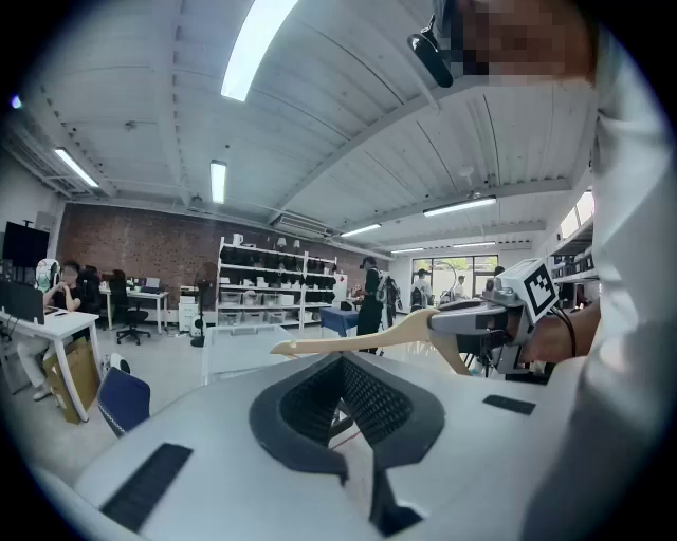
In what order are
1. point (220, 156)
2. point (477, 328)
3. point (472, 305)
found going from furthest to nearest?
point (220, 156) → point (472, 305) → point (477, 328)

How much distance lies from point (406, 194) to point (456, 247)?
11.722 feet

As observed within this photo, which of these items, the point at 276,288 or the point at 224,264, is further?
the point at 276,288

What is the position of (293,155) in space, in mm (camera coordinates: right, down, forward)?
(-583, -1555, 1835)

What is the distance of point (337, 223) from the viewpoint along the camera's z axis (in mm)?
4330

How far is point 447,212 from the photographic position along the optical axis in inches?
116.87

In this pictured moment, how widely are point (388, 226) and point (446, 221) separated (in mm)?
1511

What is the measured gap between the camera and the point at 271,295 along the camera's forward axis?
134.91 inches

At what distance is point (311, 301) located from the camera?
13.748ft

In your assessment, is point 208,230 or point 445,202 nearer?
point 445,202

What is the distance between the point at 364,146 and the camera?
4.845 feet

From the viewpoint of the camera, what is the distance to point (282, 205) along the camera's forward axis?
306.6 centimetres

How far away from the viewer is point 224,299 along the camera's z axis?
9.461 feet

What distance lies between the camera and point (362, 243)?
564.0 cm

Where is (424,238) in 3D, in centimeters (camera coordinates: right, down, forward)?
(271.7, -102.9, 454.6)

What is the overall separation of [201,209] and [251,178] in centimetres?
179.0

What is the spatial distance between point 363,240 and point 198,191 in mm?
4846

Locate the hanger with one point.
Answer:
(360, 340)
